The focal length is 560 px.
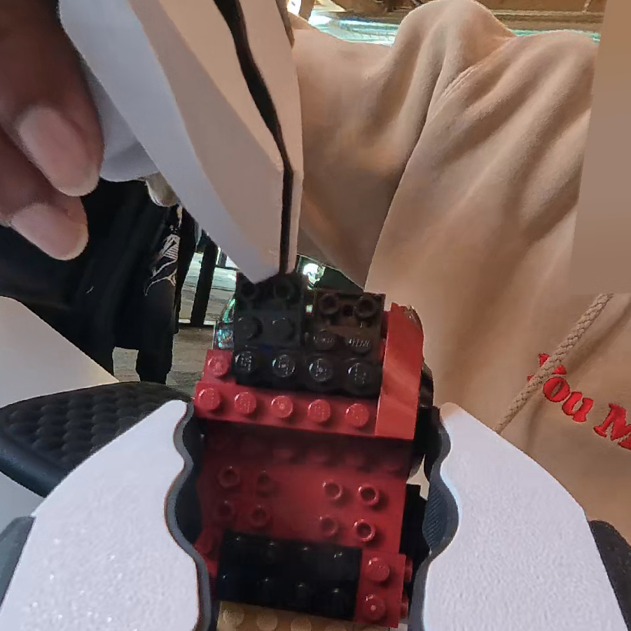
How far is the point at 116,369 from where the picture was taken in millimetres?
2593

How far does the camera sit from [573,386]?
0.28 metres

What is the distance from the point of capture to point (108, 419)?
0.39m

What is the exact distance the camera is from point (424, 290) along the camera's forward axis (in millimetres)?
338

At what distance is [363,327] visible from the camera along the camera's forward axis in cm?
12.6

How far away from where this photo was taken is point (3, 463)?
0.32m

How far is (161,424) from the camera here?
0.11m
